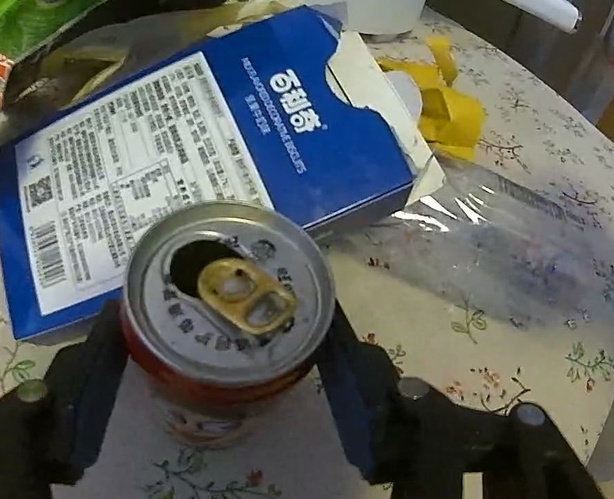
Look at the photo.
Between point (26, 327) and point (282, 31), the one closer to the camera is point (26, 327).
The z-distance from the camera to point (191, 82) is 14.8 centimeters.
Looking through the camera, point (346, 163) is about 14.4 centimeters away.
The camera sees point (129, 391) at a depth of 14.8 centimeters.
In this image, the depth of point (508, 324) is roughly 21.2 centimeters.
The camera sees point (395, 21) at a depth of 35.3 centimeters.
The estimated distance from point (129, 391) to point (191, 82) is 12.3 centimeters.
